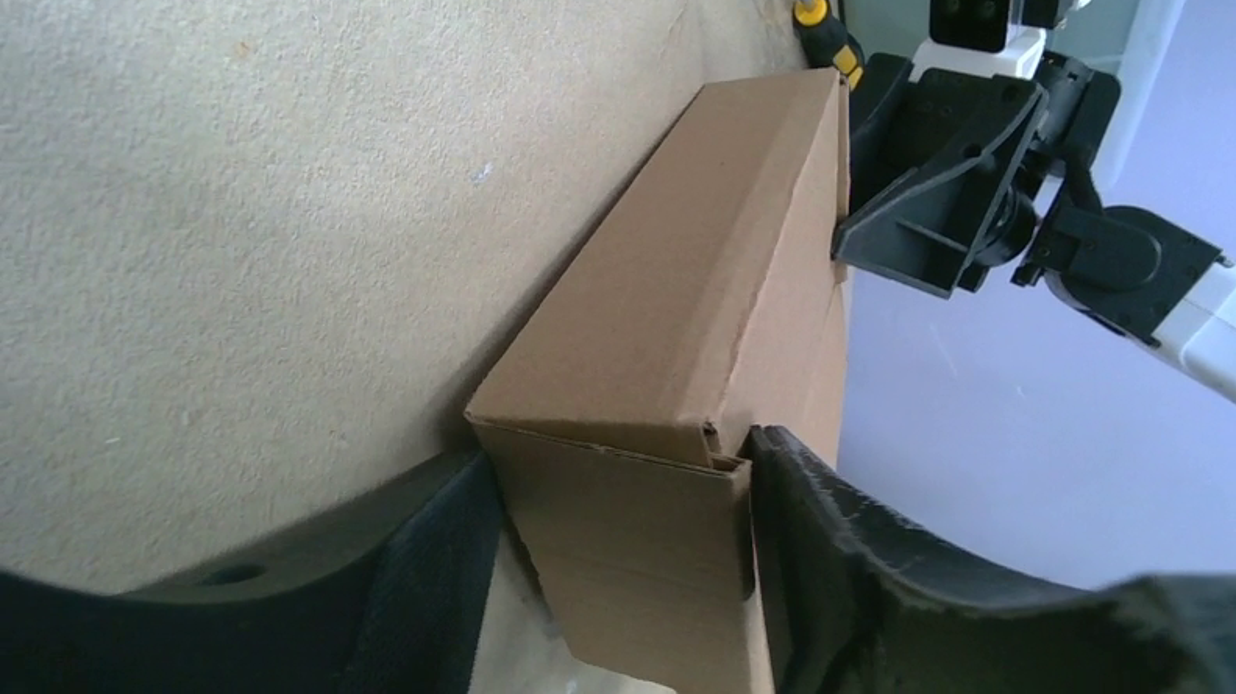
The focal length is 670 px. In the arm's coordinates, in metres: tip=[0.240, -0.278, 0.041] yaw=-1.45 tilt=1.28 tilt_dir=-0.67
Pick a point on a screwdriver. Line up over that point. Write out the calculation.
Screwdriver: at (829, 46)
Spot straight below the gripper: (636, 435)
Gap right in the image ≈ 0.275 m
Gap up in the image ≈ 0.161 m
Image right, in the arm's axes = (cos(yaw), sin(yaw)) = (cos(-1.45), sin(-1.45)) = (0.121, -0.993)
Image up, in the arm's axes = (-sin(yaw), cos(yaw)) = (0.993, 0.121)
Move = gap right × image right + gap up × image up = 0.275 × (0.121, -0.993) + 0.161 × (0.993, 0.121) = (0.193, -0.254) m
New position = tip + move = (0.240, -0.278) + (0.193, -0.254) = (0.433, -0.532) m
Distance to move = √(0.193² + (-0.254)²) = 0.319 m
Already lined up (within 0.02 m)? 0.319 ≥ 0.02, so no
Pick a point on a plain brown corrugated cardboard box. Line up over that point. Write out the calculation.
Plain brown corrugated cardboard box: at (678, 347)
Spot straight below the gripper: (636, 435)
Gap right in the image ≈ -0.008 m (measured parallel to the ground, though from here the point appears right of the landing spot)
Gap up in the image ≈ 0.022 m
Image right, in the arm's axes = (cos(yaw), sin(yaw)) = (cos(-1.45), sin(-1.45)) = (0.121, -0.993)
Image up, in the arm's axes = (-sin(yaw), cos(yaw)) = (0.993, 0.121)
Move = gap right × image right + gap up × image up = -0.008 × (0.121, -0.993) + 0.022 × (0.993, 0.121) = (0.021, 0.011) m
New position = tip + move = (0.240, -0.278) + (0.021, 0.011) = (0.261, -0.267) m
Distance to move = √(0.021² + 0.011²) = 0.024 m
Already lined up (within 0.02 m)? 0.024 ≥ 0.02, so no
